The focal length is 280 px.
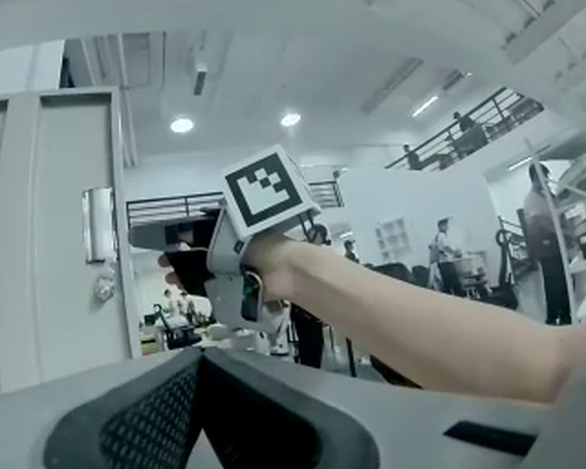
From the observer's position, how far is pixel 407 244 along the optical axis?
258.73 inches

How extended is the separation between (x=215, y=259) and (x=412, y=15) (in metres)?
1.884

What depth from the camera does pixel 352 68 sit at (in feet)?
15.949

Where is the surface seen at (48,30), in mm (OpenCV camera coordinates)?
(-929, -857, 652)

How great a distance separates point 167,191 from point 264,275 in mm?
5911

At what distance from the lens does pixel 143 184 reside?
528.0cm

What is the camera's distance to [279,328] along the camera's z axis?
0.874ft

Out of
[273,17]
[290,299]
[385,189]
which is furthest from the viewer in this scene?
[385,189]

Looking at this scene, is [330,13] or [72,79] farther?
[72,79]

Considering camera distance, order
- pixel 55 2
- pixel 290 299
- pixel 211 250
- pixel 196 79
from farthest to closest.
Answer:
1. pixel 196 79
2. pixel 55 2
3. pixel 290 299
4. pixel 211 250

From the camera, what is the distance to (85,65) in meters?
2.593

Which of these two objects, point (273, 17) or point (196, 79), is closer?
point (273, 17)

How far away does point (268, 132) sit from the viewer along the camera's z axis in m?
6.007

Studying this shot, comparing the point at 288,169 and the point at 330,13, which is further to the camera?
the point at 330,13

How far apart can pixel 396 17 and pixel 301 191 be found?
1734 mm

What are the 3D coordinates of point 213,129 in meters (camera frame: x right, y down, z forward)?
(-1.586, -2.231, 5.391)

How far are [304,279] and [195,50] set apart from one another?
4459 mm

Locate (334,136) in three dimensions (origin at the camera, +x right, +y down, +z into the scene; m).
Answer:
(1.078, -2.365, 6.774)

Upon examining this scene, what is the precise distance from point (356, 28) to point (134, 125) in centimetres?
471.7

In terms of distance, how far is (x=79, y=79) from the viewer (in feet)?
8.990

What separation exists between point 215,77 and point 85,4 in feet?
12.984

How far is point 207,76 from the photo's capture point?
13.342 feet

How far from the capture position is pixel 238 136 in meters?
5.840
